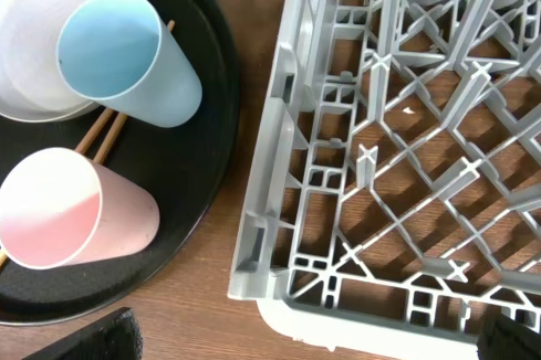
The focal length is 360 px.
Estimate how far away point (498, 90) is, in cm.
25.5
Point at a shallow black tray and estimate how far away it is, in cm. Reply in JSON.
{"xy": [174, 159], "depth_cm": 30.8}
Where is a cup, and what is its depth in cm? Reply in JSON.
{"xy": [75, 215], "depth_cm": 28.1}
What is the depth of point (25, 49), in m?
0.350
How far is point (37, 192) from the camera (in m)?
0.250
